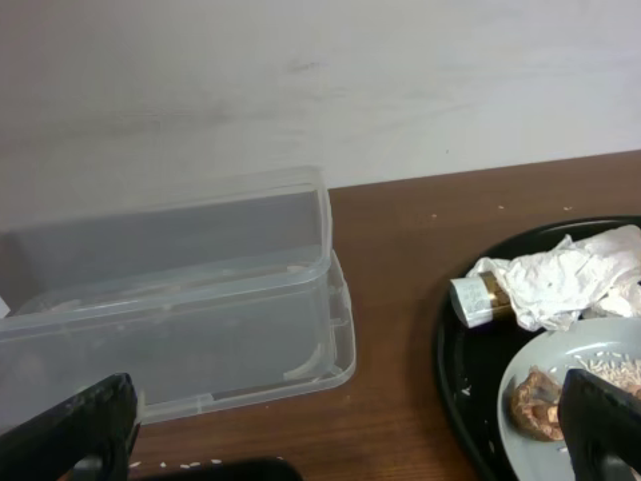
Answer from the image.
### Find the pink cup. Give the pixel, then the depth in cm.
not found

### Find the distance between the spot at (x=68, y=223) and the spot at (x=590, y=215). I need it in cm.
approx. 54.3cm

### Find a brownish wrapper scrap. Give the pixel, then the depth in cm.
(x=485, y=297), 32.0cm

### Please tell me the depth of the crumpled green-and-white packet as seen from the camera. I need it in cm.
no crumpled green-and-white packet visible

